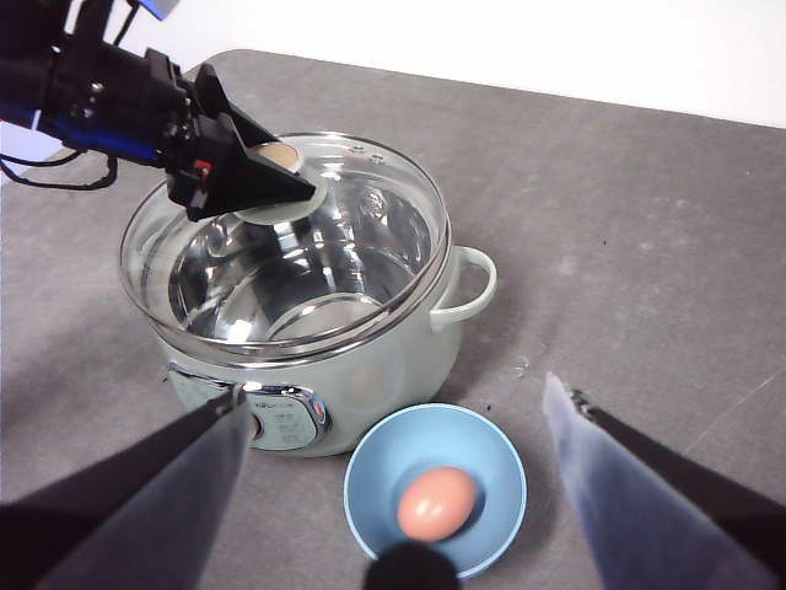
<question>what's the in-plane offset to the egg from the tool tip's line
In cm, please.</question>
<answer>right 2.3; down 19.5</answer>
<question>what's the in-plane offset to the blue plate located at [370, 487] from the tool tip's line
In cm, please.</question>
<answer>left 2.3; down 20.0</answer>
